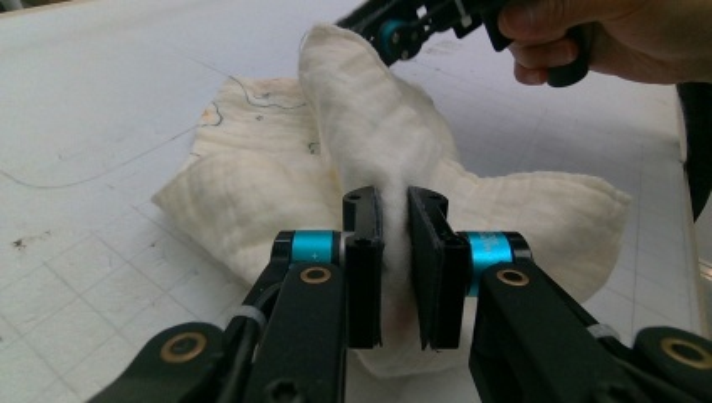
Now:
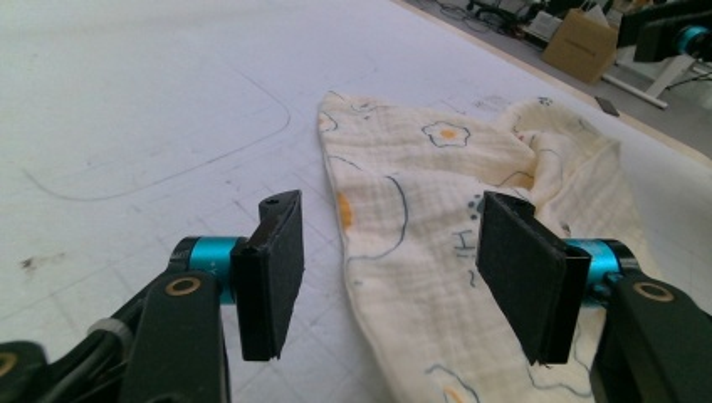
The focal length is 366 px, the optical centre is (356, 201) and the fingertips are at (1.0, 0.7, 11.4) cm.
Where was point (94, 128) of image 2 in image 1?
[60, 127]
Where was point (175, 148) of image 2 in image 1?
[139, 132]
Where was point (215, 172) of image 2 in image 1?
[180, 146]
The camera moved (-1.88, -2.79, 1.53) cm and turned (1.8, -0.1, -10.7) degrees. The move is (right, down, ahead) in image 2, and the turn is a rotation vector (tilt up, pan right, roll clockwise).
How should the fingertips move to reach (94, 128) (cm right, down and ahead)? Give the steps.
Same point in image 1: (60, 127)
Lens distortion: small
Corrected for the turn = (60, 127) rotated by (-1.8, 0.1, 10.7) degrees = (81, 86)
Disparity in y = 86 - 128 = -42 px
Pixels from centre = 86 - 201 = -115 px
Depth = (focal length · move down - pixels from centre · move ahead) / disparity = (366 · (-2.79) - (-115) · 1.53) / (-42) = (-1021.14 - (-175.95)) / (-42) = -845.19 / (-42) = 20.1 cm
Right of the camera = (x - centre x) · depth / focal length = (94 - 356) · 20.1 / 366 = -14.4 cm
Down from the camera = (y - centre y) · depth / focal length = (128 - 201) · 20.1 / 366 = -4.0 cm
Offset = (right, down, depth) - fingertips = (-14.4, -4.0, 20.1) - (1.0, 0.7, 11.4) = (-15.4, -4.7, 8.7) cm
If I closed now, would that point be between the fingertips? no
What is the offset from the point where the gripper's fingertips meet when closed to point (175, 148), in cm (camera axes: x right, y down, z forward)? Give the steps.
Same point in image 1: (139, 132)
Lens distortion: small
Corrected for the turn = (139, 132) rotated by (-1.8, 0.1, 10.7) degrees = (157, 105)
Disparity in y = 105 - 148 = -43 px
Pixels from centre = 105 - 201 = -96 px
Depth = (focal length · move down - pixels from centre · move ahead) / disparity = (366 · (-2.79) - (-96) · 1.53) / (-43) = (-1021.14 - (-146.88)) / (-43) = -874.26 / (-43) = 20.3 cm
Right of the camera = (x - centre x) · depth / focal length = (175 - 356) · 20.3 / 366 = -10.0 cm
Down from the camera = (y - centre y) · depth / focal length = (148 - 201) · 20.3 / 366 = -2.9 cm
Offset = (right, down, depth) - fingertips = (-10.0, -2.9, 20.3) - (1.0, 0.7, 11.4) = (-11.0, -3.6, 8.9) cm
If I closed now, would that point be between the fingertips? no
